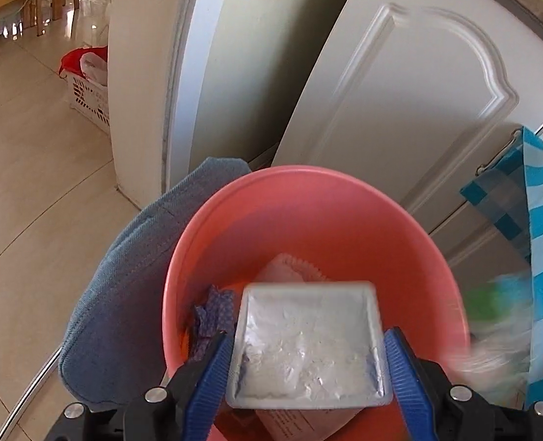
> Depth ordering question: the point seen at (309, 350) in front of the point seen at (285, 272) relative to the camera? True or false?
true
> Give the depth of the spot at pixel (266, 42) relative to the camera. Measure in centimetres. Just the number.
51.3
> Could you estimate how far the point seen at (299, 429) is from the camera, in centimetres? Just the number.
19.9
> Of the grey-blue cloth seen at (127, 291) and the pink basin seen at (314, 179), is the latter farther from the camera? True or false?
true
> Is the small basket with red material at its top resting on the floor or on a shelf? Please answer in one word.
Floor
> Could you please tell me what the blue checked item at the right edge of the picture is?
A piece of checked fabric
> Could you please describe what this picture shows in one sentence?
A gripper's camera looks down at a pinkish-red basin with a few items in it, beside a blue-grey cloth and a white panelled door, with a tiled floor and a small basket in the background.
